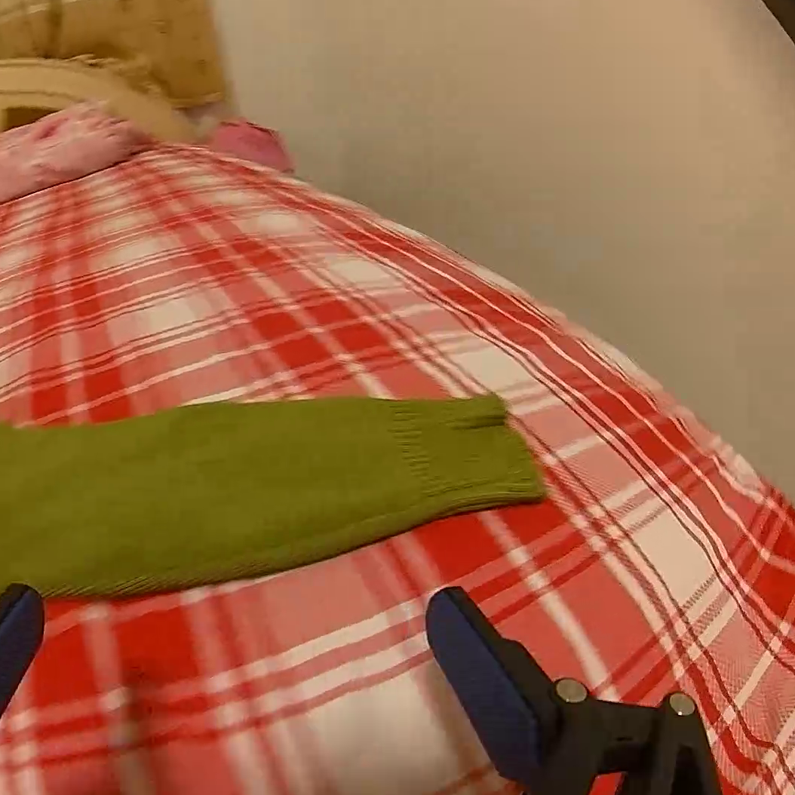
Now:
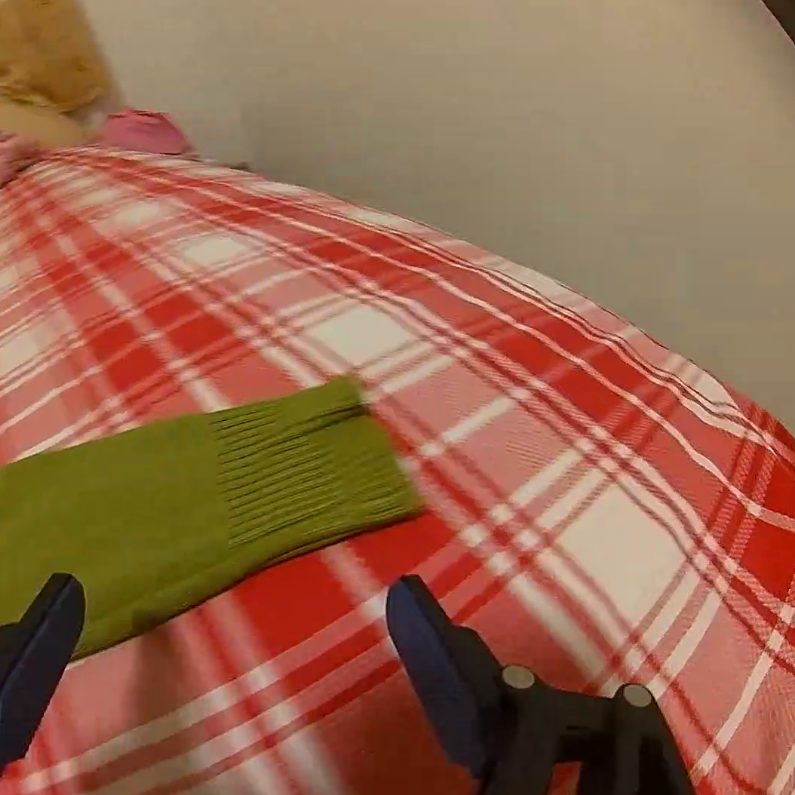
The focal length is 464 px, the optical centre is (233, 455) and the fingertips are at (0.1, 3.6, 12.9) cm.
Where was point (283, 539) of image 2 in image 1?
[451, 499]
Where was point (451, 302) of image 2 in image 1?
[557, 359]
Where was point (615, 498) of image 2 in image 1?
[669, 519]
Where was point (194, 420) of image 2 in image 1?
[375, 402]
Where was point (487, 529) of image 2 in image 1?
[587, 519]
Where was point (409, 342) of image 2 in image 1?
[530, 381]
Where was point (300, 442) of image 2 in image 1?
[460, 434]
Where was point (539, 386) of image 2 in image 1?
[620, 433]
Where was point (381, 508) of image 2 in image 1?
[517, 490]
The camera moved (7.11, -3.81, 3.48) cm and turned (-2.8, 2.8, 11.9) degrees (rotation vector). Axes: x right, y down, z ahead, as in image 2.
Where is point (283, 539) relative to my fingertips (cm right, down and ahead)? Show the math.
Match in image 1: (451, 499)
Lens distortion: too large to triangulate
Estimated depth ≈ 16.0 cm
Right of the camera = (x - centre x) × depth / focal length = (283 - 233) × 16.0 / 464 = 1.7 cm
Down from the camera = (y - centre y) × depth / focal length = (539 - 455) × 16.0 / 464 = 2.9 cm
From the fingertips = (right, down, depth) - fingertips = (1.7, 2.9, 16.0) - (0.1, 3.6, 12.9) = (1.6, -0.7, 3.1) cm
Is that point where the fingertips would close? no
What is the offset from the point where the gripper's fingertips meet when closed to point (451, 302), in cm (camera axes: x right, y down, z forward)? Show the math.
Match in image 1: (557, 359)
Lens distortion: too large to triangulate
Estimated depth ≈ 23.3 cm
Right of the camera ≈ 12.4 cm
Down from the camera ≈ -8.7 cm
From the fingertips = (right, down, depth) - fingertips = (12.4, -8.7, 23.3) - (0.1, 3.6, 12.9) = (12.3, -12.3, 10.4) cm
Is that point where the fingertips would close? no
